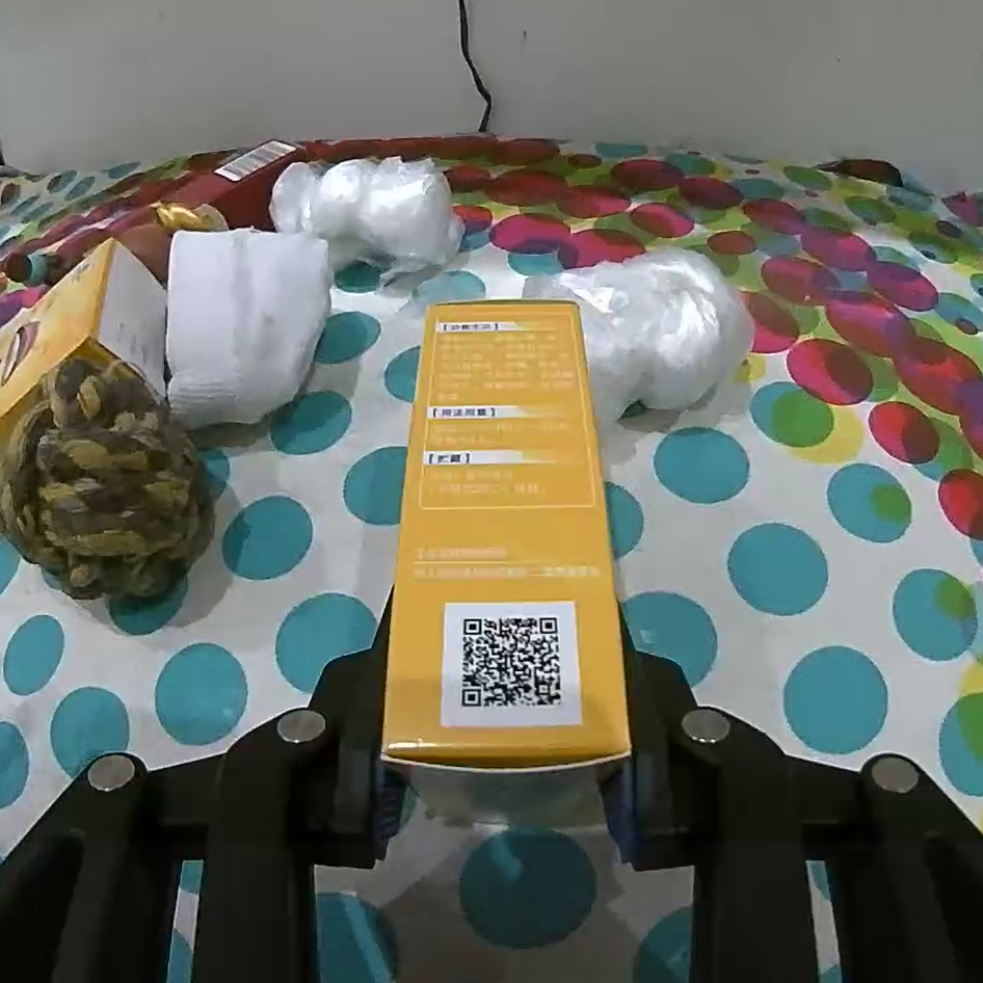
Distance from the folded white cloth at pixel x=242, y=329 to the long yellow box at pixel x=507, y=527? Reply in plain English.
The estimated distance from the folded white cloth at pixel x=242, y=329 to the long yellow box at pixel x=507, y=527 is 10.5 centimeters.
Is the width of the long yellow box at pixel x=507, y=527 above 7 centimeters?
No
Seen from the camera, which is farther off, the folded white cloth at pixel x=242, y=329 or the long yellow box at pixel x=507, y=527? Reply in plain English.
Ranking the folded white cloth at pixel x=242, y=329 and the long yellow box at pixel x=507, y=527 by depth, the farther comes out as the folded white cloth.
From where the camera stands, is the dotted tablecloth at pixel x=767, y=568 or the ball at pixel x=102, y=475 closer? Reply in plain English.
Of the two, the dotted tablecloth at pixel x=767, y=568 and the ball at pixel x=102, y=475, the one nearest the camera is the ball.
